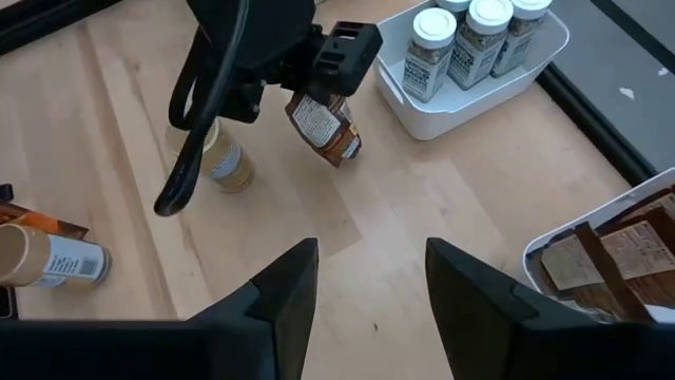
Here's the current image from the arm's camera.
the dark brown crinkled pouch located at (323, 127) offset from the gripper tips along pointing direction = 10.0 inches
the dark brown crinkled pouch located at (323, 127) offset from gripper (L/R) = Left 1.1 inches
